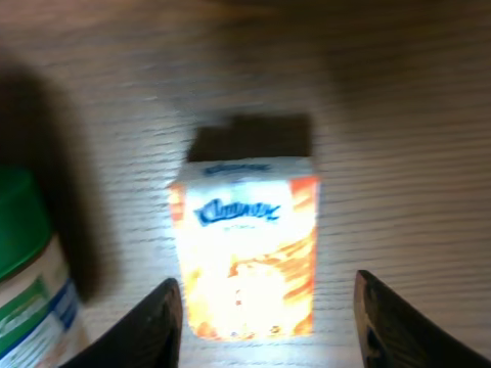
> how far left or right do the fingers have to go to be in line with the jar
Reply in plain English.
Best guess: 3.1 inches to the left.
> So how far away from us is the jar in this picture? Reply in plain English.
Depth: 4.0 inches.
